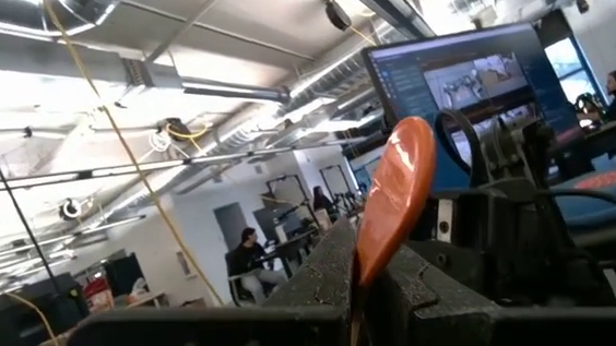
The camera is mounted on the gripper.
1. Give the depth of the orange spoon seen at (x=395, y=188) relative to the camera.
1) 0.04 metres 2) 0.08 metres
2) 0.08 metres
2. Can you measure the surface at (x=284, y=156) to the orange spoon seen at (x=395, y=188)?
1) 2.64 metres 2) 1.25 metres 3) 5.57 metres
3) 5.57 metres
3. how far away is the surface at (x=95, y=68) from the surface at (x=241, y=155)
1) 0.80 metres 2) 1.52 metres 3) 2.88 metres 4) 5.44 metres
3) 2.88 metres
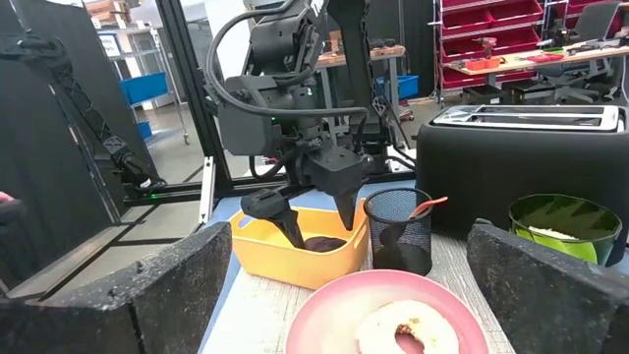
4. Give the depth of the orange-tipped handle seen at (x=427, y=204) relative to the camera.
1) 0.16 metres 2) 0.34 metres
2) 0.34 metres
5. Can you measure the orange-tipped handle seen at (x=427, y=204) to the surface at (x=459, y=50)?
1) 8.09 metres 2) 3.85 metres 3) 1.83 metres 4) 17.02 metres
2) 3.85 metres
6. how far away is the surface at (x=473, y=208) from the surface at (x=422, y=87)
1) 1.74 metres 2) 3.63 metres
2) 3.63 metres
